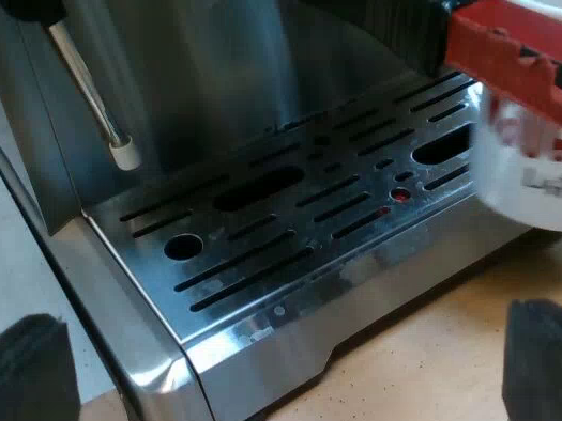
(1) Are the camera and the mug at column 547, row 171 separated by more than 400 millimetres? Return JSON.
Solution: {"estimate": false}
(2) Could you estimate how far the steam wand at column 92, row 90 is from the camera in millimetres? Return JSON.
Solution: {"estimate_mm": 312}
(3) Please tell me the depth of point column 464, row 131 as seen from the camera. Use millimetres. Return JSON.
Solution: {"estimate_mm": 390}
